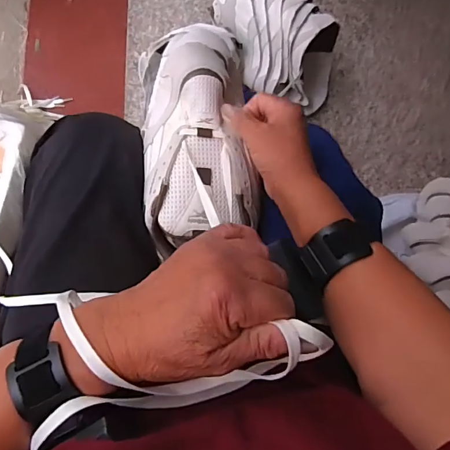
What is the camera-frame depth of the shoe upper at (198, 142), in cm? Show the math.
Opposite edges: (176, 29), (207, 230)
Physical size parallel to the image plane ≈ 21.7 cm
Apparent size = √((207 − 176)² + (230 − 29)²) = 203 px
Focal length ≈ 420 px
Depth = focal length × physical size / apparent size = 420 × 21.7 / 203 = 44.9 cm
